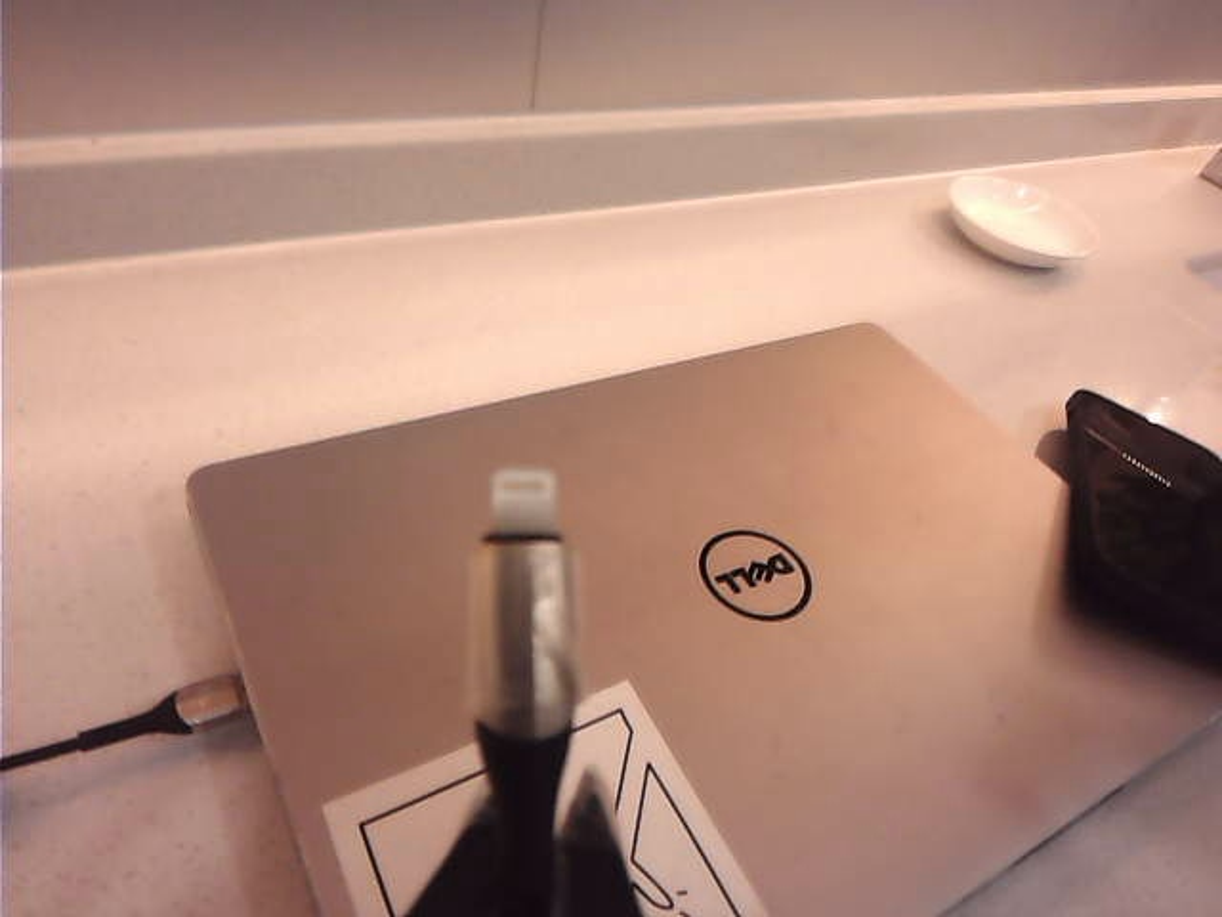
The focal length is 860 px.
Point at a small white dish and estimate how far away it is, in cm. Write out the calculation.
Location: (1024, 216)
Opposite edges: (949, 187), (1086, 255)
Apparent size = √((1086 − 949)² + (255 − 187)²) = 153 px
Physical size ≈ 9.8 cm
Depth = focal length × physical size ÷ apparent size = 860 × 9.8 ÷ 153 = 55.1 cm
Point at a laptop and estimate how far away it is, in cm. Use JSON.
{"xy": [650, 612], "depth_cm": 28.2}
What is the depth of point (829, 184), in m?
0.602
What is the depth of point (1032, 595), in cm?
32.0
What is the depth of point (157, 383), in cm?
34.7
